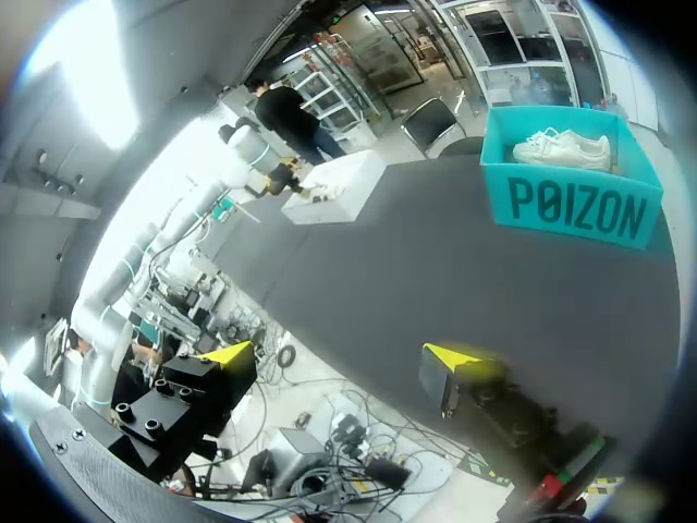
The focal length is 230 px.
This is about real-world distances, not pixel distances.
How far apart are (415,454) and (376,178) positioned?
1.172m

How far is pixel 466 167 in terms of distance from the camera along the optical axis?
56.4 cm

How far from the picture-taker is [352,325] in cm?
51.5

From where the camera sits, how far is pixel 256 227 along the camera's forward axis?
4.608ft

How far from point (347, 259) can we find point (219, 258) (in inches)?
53.20

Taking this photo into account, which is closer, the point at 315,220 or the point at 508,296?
the point at 508,296

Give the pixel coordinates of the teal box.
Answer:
[572, 196]

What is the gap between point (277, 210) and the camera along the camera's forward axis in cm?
131.2

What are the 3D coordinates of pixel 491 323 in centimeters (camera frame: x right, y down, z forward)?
(25.9, 10.1, 32.4)

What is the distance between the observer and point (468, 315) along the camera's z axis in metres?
0.361

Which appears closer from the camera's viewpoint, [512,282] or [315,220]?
[512,282]

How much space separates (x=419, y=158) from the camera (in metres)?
2.166

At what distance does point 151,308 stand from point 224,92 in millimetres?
4764

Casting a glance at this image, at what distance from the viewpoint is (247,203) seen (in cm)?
206.3

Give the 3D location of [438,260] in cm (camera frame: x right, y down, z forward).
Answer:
(21.1, -0.7, 46.6)

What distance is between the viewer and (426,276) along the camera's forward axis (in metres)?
0.466

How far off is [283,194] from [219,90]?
4.484m

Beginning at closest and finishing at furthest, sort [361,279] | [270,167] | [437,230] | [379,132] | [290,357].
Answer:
[437,230], [361,279], [270,167], [290,357], [379,132]
